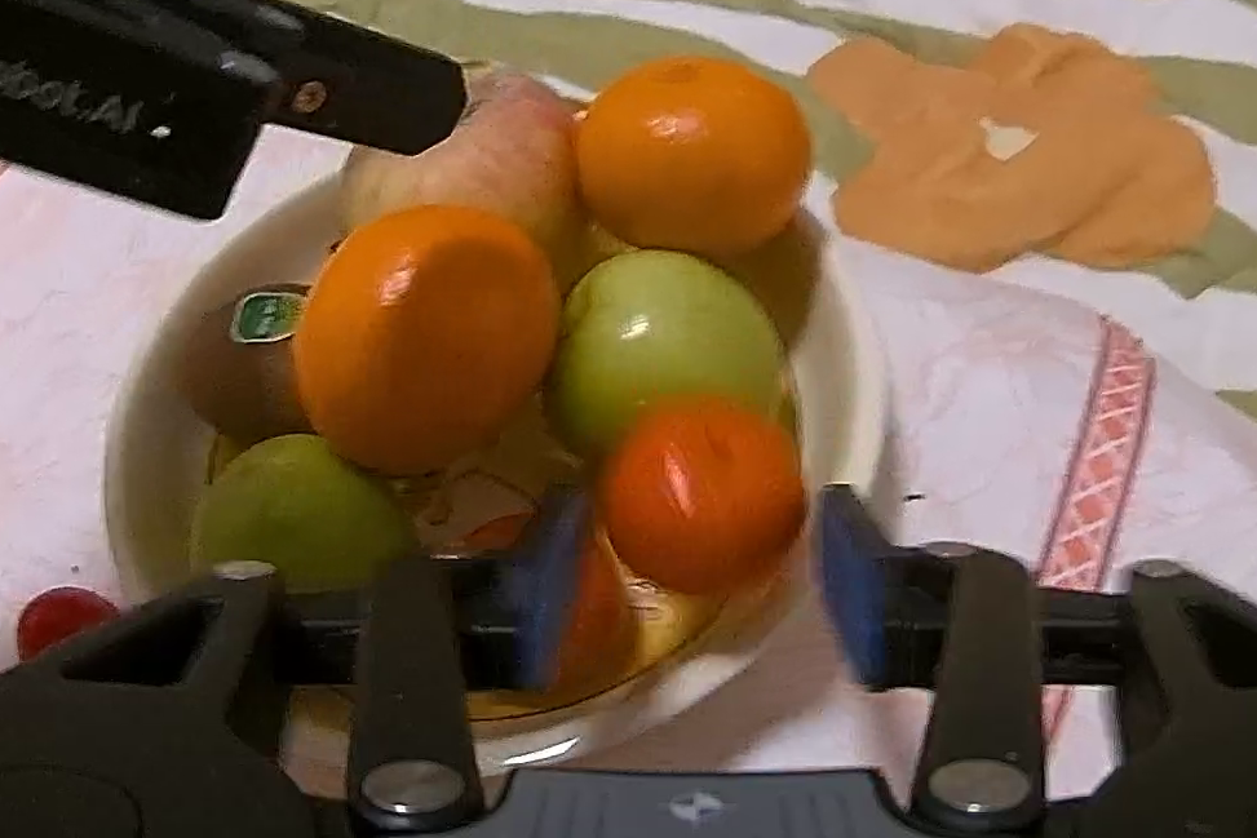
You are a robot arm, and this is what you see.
Between the oranges near 424,335 and the red tangerine near 702,490, which has the smaller pixel column number, counting from the image's left edge: the oranges near 424,335 or the red tangerine near 702,490?
the oranges

If a scanner bar swept this photo starting at its right side, which would it pass over later, the oranges near 424,335 or the red tangerine near 702,490?
the oranges

